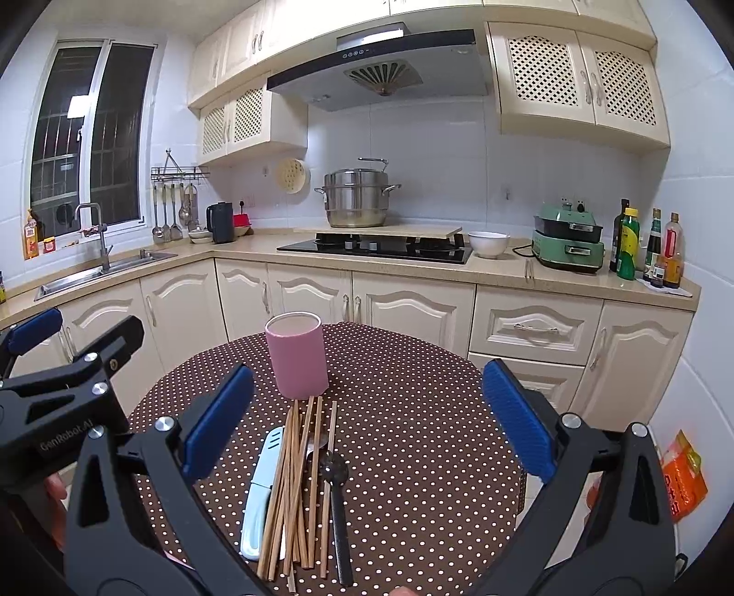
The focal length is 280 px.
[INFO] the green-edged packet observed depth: green-edged packet not found
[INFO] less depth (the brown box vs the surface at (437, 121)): brown box not visible
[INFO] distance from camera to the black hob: 100.3 centimeters
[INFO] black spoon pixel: (334, 468)
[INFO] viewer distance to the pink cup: 36.4 centimeters
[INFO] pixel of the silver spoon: (310, 452)
